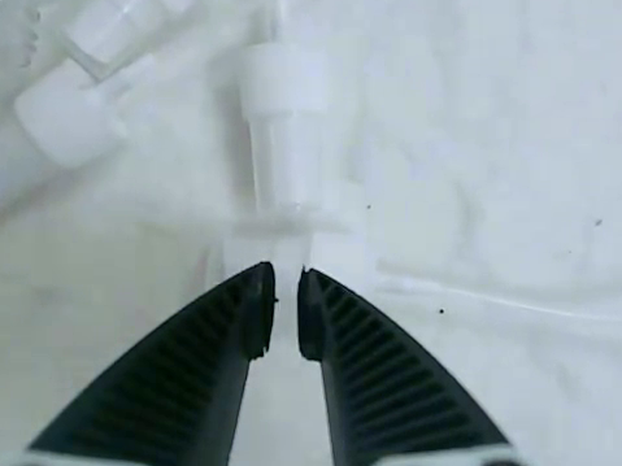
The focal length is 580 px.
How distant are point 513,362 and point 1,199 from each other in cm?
16.1

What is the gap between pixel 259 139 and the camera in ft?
0.562

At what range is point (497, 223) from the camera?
0.184 m

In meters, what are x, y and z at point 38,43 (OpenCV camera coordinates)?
(-0.082, -0.057, 0.176)

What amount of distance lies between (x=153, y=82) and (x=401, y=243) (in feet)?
0.300

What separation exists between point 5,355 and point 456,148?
150 mm

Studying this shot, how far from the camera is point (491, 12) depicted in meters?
0.188

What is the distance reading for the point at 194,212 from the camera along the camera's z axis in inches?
7.07

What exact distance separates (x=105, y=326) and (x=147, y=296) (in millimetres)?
15

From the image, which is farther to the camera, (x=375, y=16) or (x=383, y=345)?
(x=375, y=16)

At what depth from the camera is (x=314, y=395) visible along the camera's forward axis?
0.178m

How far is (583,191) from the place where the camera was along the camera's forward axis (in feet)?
0.615

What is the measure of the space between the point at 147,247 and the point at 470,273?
0.100m

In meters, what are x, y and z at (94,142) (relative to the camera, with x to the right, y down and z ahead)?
(-0.062, -0.026, 0.169)

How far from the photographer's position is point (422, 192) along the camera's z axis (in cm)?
18.4

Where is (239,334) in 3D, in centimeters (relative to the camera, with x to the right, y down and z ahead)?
(-1.4, 2.0, 11.6)

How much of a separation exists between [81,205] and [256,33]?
0.247ft

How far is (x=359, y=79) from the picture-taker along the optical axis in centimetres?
18.4

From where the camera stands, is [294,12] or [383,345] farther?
[294,12]

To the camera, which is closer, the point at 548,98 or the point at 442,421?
the point at 442,421

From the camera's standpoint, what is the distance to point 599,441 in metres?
0.184
